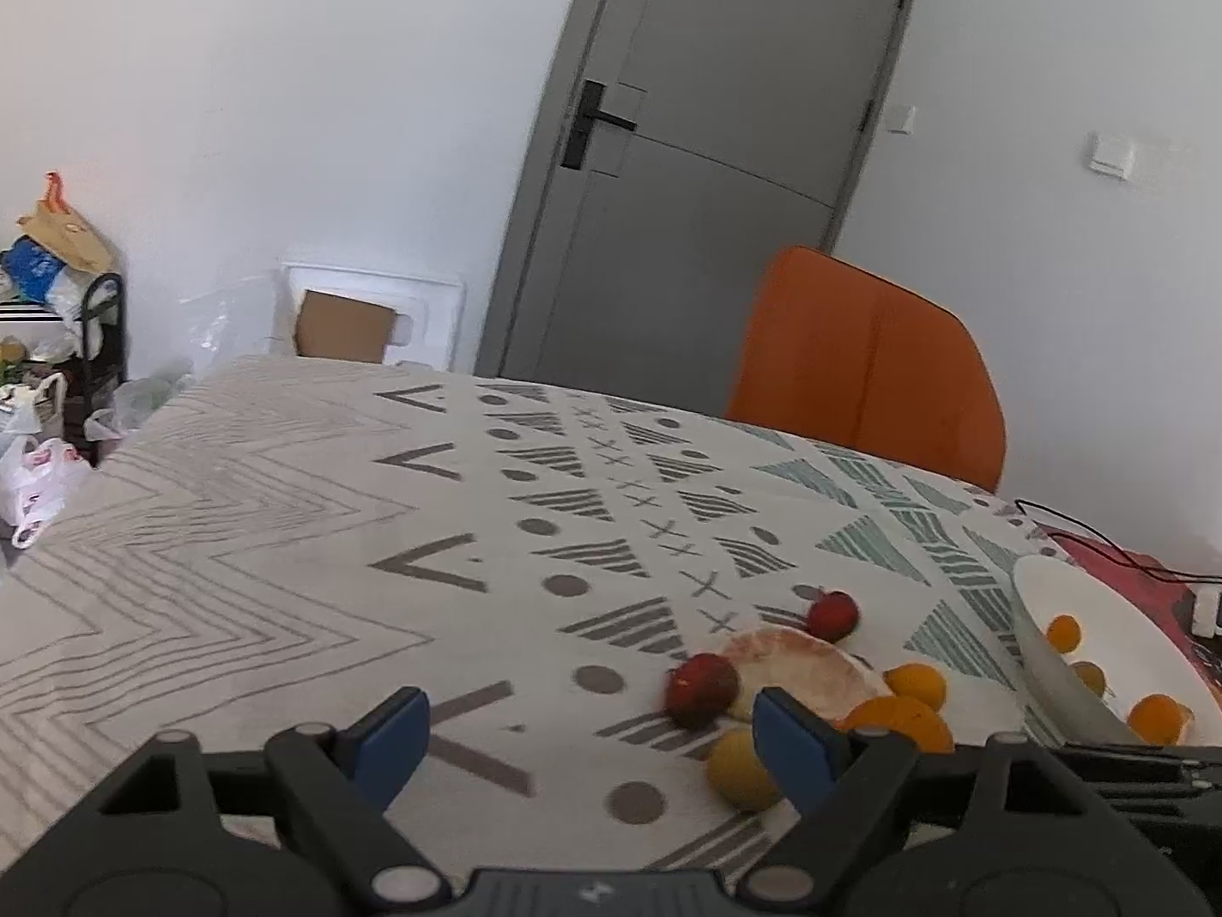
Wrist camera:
**Should the camera pan left to bring the orange at (x=913, y=679) to the centre of the shot?
Options: yes | no**
no

**If someone behind the camera can't find the red fruit at (x=704, y=687), should I say check to the right or left of the orange at (x=913, y=679)?
Options: right | left**
left

